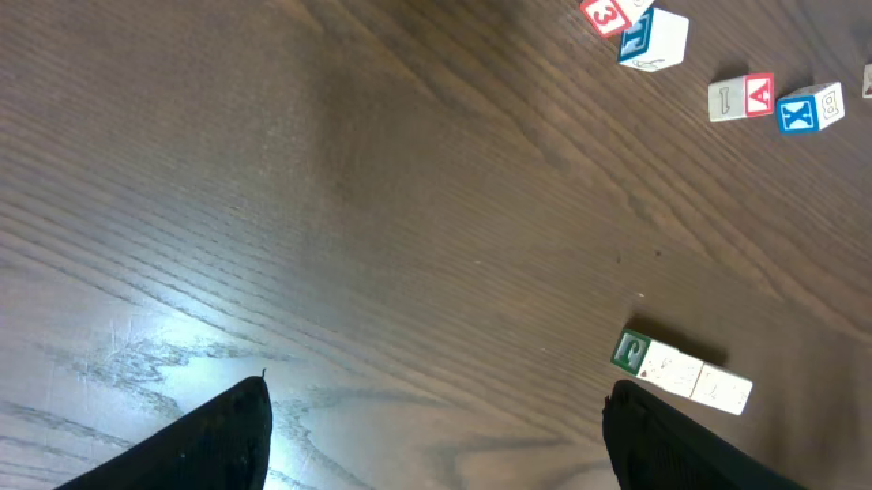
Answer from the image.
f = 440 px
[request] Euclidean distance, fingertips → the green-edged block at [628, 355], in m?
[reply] 0.281
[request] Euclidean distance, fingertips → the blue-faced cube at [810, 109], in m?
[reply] 0.409
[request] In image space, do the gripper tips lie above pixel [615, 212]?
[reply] no
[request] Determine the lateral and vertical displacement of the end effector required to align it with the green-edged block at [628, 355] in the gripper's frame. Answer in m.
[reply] right by 0.143 and down by 0.148
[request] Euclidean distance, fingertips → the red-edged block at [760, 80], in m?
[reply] 0.360
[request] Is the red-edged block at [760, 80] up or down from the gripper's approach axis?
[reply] up
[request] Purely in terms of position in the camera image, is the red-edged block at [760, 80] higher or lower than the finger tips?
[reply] higher
